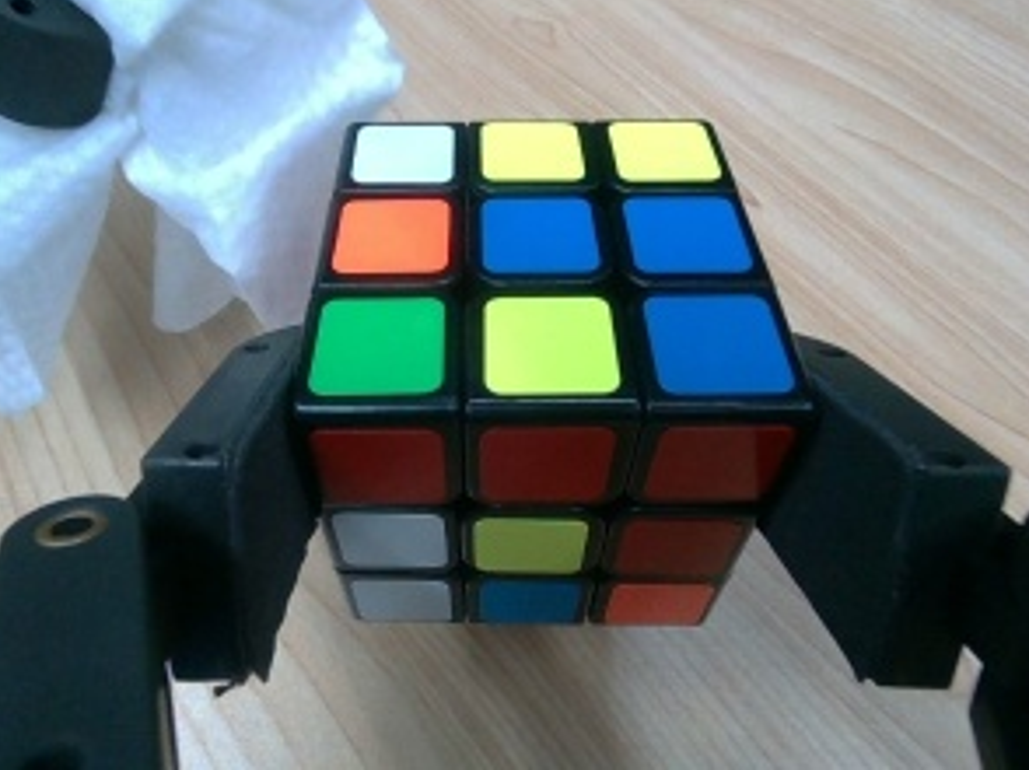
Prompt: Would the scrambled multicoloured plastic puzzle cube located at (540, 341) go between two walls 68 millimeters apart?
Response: yes

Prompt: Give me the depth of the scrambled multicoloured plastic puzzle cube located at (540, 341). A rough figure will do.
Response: About 0.07 meters from the camera.

